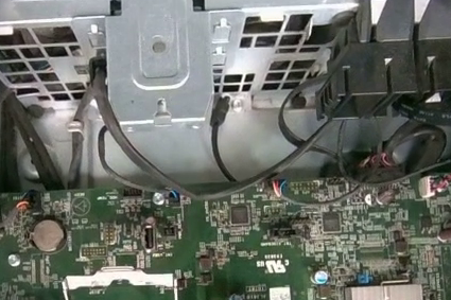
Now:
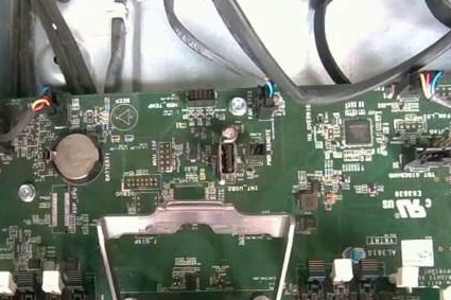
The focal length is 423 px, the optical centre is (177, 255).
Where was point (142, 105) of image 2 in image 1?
[93, 197]
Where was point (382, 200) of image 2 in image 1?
[256, 261]
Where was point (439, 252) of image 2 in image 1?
[294, 296]
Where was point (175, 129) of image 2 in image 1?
[116, 215]
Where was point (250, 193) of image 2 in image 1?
[167, 258]
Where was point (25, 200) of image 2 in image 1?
[13, 265]
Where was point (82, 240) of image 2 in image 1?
[53, 292]
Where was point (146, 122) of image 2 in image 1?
[96, 209]
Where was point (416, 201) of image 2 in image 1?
[279, 261]
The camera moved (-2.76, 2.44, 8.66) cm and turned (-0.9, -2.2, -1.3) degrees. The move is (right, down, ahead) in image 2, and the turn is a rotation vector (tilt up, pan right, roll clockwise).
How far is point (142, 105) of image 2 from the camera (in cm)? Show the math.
Match in image 1: (93, 197)
Lens distortion: small
Corrected for the turn = (93, 197) rotated by (0.9, 2.2, 1.3) degrees = (111, 189)
Disparity in y = 189 - 105 = 84 px
Pixels from centre = 189 - 255 = -66 px
Depth = (focal length * move down - pixels from centre * move ahead) / disparity = (423 * 2.44 - (-66) * 8.66) / 84 = (1032.12 - (-571.56)) / 84 = 1603.68 / 84 = 19.1 cm
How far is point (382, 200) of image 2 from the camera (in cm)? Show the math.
Match in image 1: (256, 261)
Lens distortion: small
Corrected for the turn = (256, 261) rotated by (0.9, 2.2, 1.3) degrees = (273, 256)
Disparity in x = 273 - 382 = -109 px
Pixels from centre = 273 - 177 = 96 px
Depth = (focal length * move right - pixels from centre * move ahead) / disparity = (423 * (-2.76) - 96 * 8.66) / (-109) = (-1167.48 - 831.36) / (-109) = -1998.84 / (-109) = 18.3 cm
